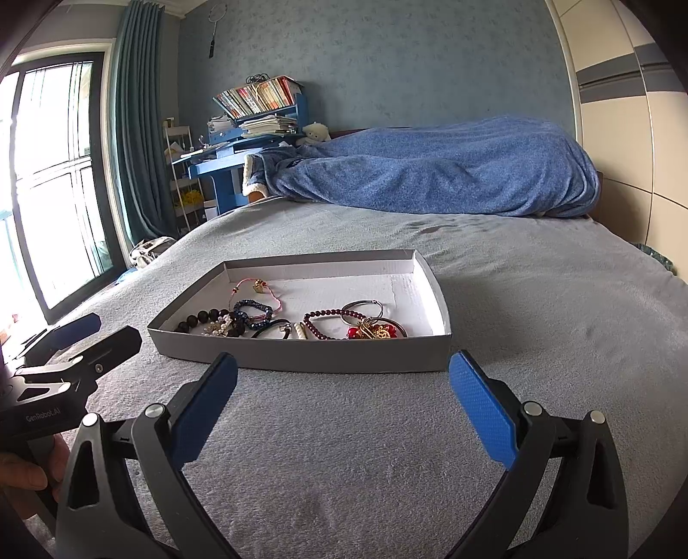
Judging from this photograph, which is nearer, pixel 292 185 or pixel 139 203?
pixel 292 185

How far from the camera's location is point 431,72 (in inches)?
47.41

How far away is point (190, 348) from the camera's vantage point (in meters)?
0.215

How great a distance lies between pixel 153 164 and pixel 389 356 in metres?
2.196

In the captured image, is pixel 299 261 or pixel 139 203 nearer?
pixel 299 261

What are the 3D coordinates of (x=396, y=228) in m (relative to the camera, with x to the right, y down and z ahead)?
(0.124, -0.118, 0.572)

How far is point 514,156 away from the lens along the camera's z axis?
682mm

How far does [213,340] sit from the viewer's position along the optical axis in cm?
20.4

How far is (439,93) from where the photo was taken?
1.256m

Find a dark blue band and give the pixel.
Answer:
(254,306)

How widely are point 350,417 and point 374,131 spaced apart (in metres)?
1.205

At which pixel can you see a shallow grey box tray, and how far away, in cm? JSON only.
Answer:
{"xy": [327, 357], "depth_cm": 19.7}

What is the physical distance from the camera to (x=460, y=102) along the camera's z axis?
1.245 metres

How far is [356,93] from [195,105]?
1.417 m

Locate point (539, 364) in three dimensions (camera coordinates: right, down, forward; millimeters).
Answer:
(174, 73, 176)

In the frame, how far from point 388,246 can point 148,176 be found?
1.973 metres

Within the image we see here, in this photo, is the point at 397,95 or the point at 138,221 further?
the point at 138,221

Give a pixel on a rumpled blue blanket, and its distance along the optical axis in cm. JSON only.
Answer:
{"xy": [439, 168], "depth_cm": 79.2}

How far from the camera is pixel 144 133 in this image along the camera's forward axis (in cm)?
134.0

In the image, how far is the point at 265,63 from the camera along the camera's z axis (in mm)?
1405
